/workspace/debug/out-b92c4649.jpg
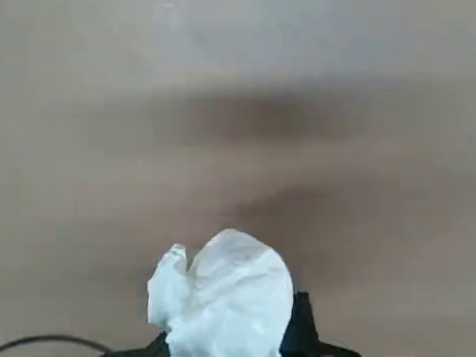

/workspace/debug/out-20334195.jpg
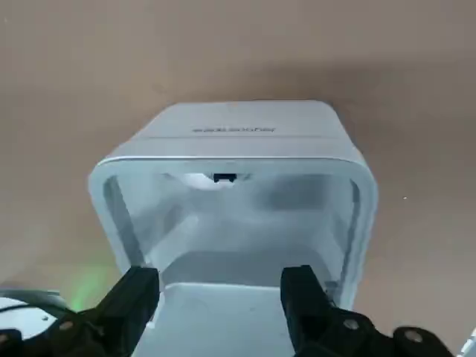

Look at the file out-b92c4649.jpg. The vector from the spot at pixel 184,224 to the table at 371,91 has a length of 0.123 m.
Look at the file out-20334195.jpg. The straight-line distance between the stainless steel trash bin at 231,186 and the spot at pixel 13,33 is 0.218 m.
